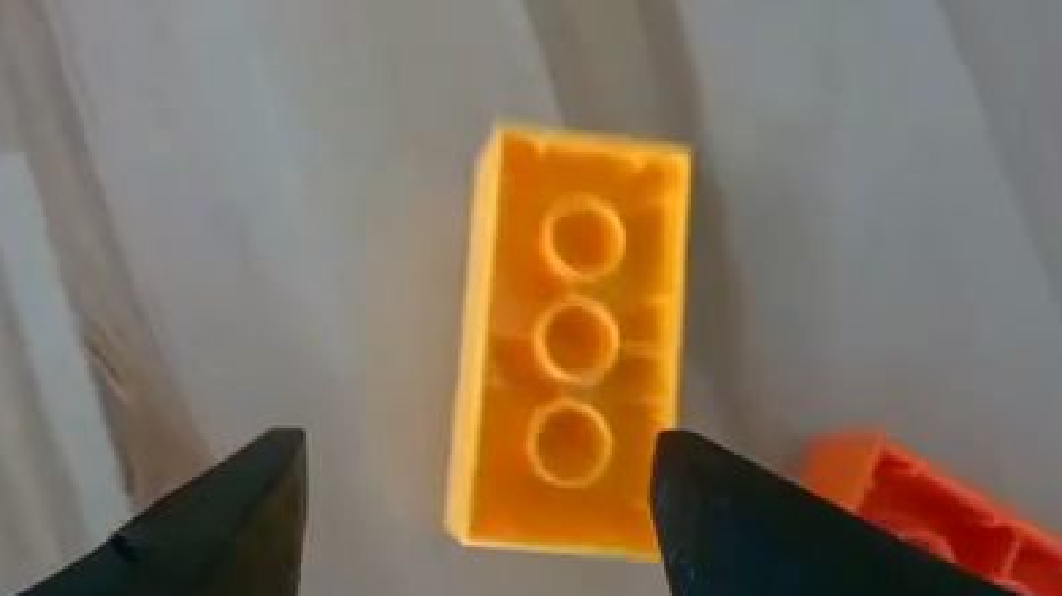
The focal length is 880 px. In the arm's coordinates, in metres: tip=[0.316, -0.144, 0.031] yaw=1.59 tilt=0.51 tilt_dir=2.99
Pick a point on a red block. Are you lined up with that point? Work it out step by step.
Red block: at (862, 472)
Spot straight below the gripper: (471, 474)
Error right in the image ≈ 0.063 m
Error up in the image ≈ -0.001 m
Image right, in the arm's axes = (cos(yaw), sin(yaw)) = (cos(1.59), sin(1.59)) = (-0.019, 1.000)
Image up, in the arm's axes = (-sin(yaw), cos(yaw)) = (-1.000, -0.019)
Move = error right * image right + error up * image up = 0.063 * (-0.019, 1.000) + (-0.001) * (-1.000, -0.019) = (0.000, 0.063) m
New position = tip + move = (0.316, -0.144) + (0.000, 0.063) = (0.316, -0.081) m
Distance to move = sqrt(0.000^2 + 0.063^2) = 0.063 m
Lined up (within 0.02 m)? 0.063 >= 0.02, so no
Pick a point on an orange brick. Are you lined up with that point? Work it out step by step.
Orange brick: at (567, 377)
Spot straight below the gripper: (471, 474)
Error right in the image ≈ 0.014 m
Error up in the image ≈ 0.014 m
Image right, in the arm's axes = (cos(yaw), sin(yaw)) = (cos(1.59), sin(1.59)) = (-0.019, 1.000)
Image up, in the arm's axes = (-sin(yaw), cos(yaw)) = (-1.000, -0.019)
Move = error right * image right + error up * image up = 0.014 * (-0.019, 1.000) + 0.014 * (-1.000, -0.019) = (-0.014, 0.014) m
New position = tip + move = (0.316, -0.144) + (-0.014, 0.014) = (0.302, -0.130) m
Distance to move = sqrt((-0.014)^2 + 0.014^2) = 0.01980 m
Lined up (within 0.02 m)? 0.01980 < 0.02, so yes
